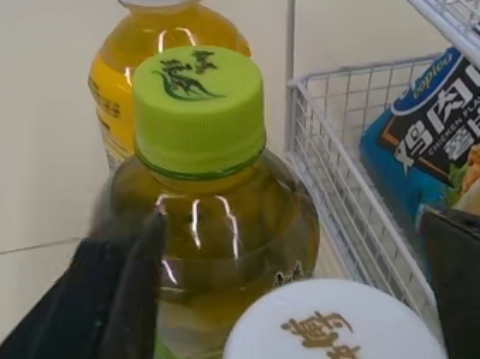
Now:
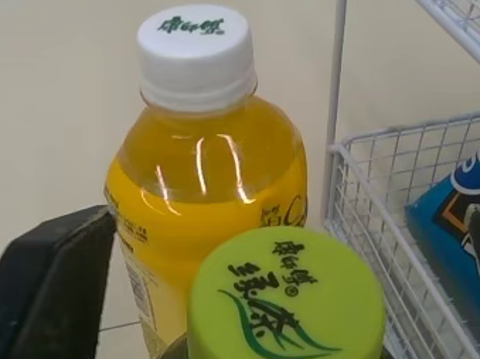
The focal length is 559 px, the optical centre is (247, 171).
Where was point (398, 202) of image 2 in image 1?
[353, 139]
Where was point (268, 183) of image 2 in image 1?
hidden
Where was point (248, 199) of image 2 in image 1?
hidden
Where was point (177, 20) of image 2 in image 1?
out of view
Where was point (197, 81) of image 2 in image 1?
out of view
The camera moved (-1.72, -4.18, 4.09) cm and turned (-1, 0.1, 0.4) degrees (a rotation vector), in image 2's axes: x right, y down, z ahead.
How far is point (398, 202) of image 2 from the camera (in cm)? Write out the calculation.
In image 1: (353, 139)
Lens distortion: small
With the camera's turn undone = (353, 139) rotated by (1, -0.1, -0.4) degrees = (352, 128)
Disparity in y = 128 - 202 = -74 px
Pixels from centre = 128 - 171 = -43 px
Depth = (focal length · move down - pixels from centre · move ahead) / disparity = (559 · (-4.18) - (-43) · 4.09) / (-74) = (-2336.62 - (-175.87)) / (-74) = -2160.75 / (-74) = 29.2 cm
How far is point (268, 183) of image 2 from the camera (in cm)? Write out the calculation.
In image 1: hidden, so can't triangulate
Depth by eye ≈ 15.0 cm
